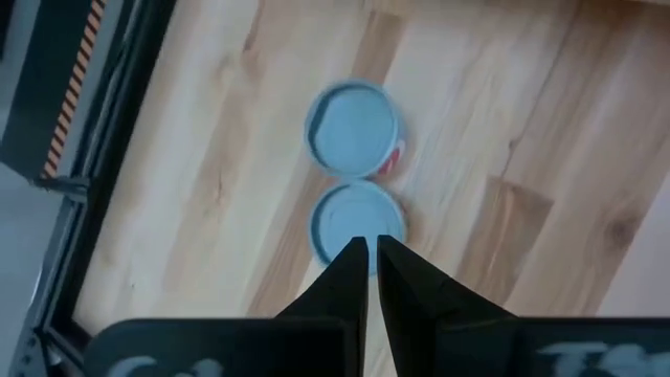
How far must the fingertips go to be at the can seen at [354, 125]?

~13.7 cm.

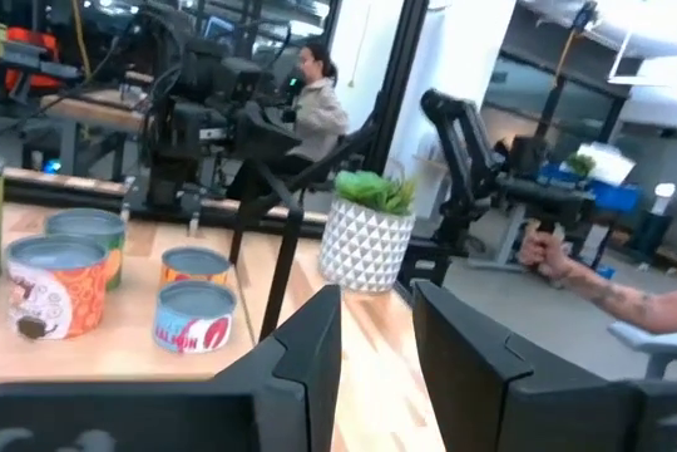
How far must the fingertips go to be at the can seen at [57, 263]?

~27.4 cm.

